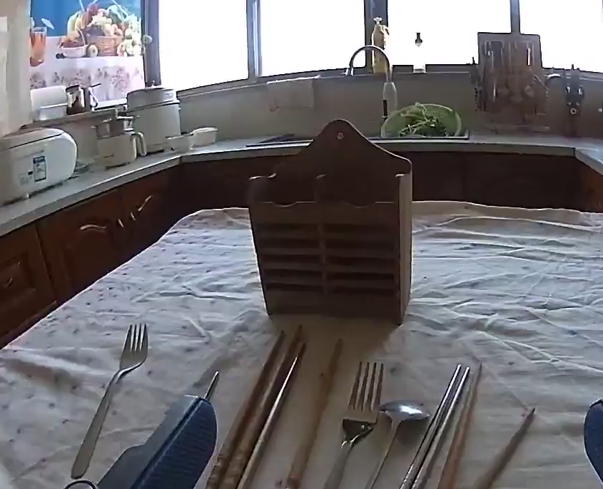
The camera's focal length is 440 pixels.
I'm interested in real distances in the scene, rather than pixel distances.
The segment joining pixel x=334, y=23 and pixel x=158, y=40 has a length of 1.1 m.
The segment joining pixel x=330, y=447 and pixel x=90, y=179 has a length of 1.4 m.
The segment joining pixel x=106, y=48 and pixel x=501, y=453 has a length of 2.5 m.
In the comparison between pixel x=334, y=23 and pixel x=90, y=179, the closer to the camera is pixel x=90, y=179.
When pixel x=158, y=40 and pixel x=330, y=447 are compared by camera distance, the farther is pixel x=158, y=40.
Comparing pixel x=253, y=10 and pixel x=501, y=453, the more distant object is pixel x=253, y=10.
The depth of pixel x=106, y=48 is 2.0 m.
